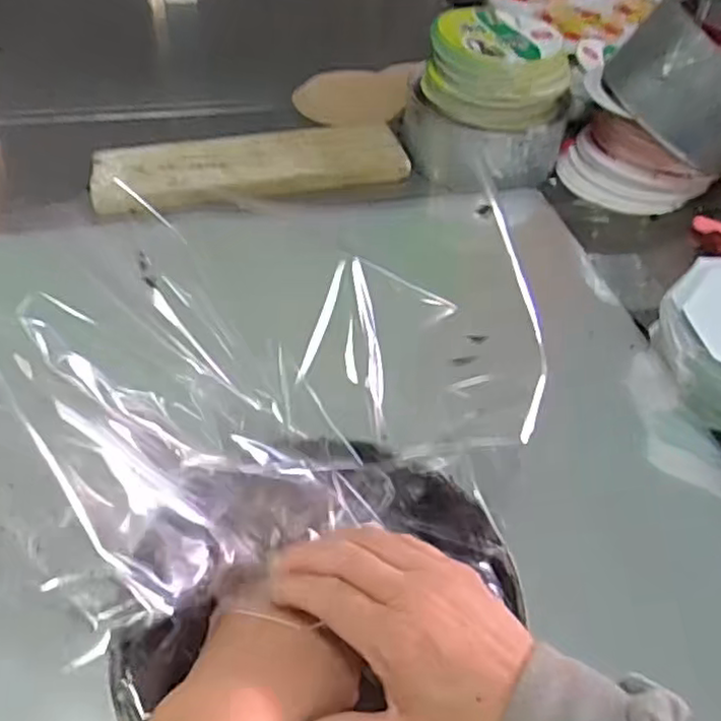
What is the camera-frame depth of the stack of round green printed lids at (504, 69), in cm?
74.6
